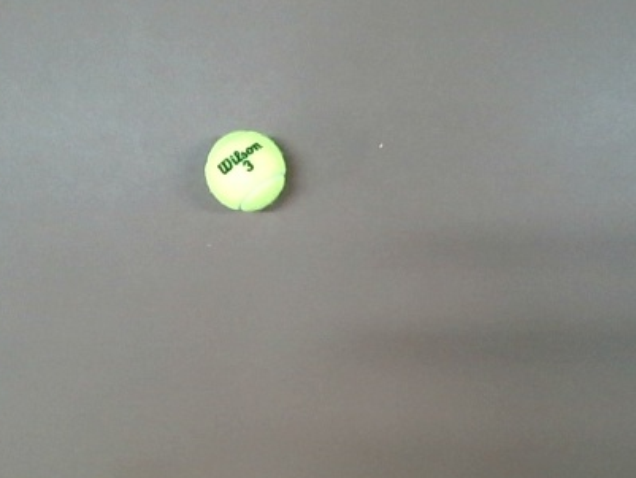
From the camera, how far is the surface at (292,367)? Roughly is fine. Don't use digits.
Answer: Sixty centimetres
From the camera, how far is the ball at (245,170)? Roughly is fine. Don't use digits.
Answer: Fifty-two centimetres
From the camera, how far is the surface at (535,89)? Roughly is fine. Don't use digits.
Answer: Fifty-seven centimetres
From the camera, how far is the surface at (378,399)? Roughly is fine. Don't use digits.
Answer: Sixty centimetres
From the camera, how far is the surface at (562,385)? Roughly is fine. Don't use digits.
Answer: Fifty-nine centimetres
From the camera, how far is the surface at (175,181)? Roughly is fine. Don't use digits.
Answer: Fifty-eight centimetres
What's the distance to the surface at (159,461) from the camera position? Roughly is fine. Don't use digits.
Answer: Sixty-one centimetres
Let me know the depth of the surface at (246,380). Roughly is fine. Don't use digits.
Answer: Sixty centimetres
